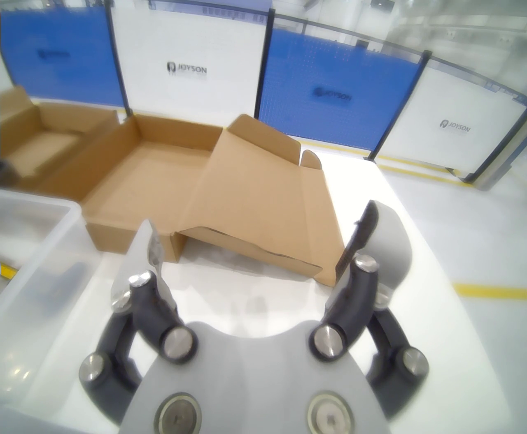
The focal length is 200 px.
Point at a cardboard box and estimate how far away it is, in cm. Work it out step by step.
Pixel: (239, 189)
Edge pixels: (63, 165), (332, 207)
Size in pixels = sqrt((332 - 63)^2 + (207 - 165)^2) = 272 px
Physical size ≈ 48.6 cm
Depth = focal length * physical size / size in pixels = 200 * 48.6 / 272 = 35.7 cm
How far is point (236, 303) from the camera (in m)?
0.258
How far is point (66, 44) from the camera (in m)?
1.836
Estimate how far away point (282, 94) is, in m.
2.075
